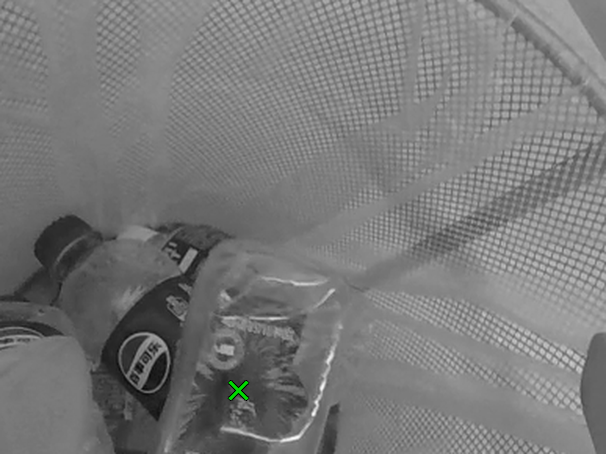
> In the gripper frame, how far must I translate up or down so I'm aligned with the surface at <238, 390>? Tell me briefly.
0.092m down in the tool frame.
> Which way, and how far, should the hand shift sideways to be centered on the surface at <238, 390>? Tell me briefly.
Close to 0.031m left.
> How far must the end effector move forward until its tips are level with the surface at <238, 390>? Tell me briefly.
0.078m.
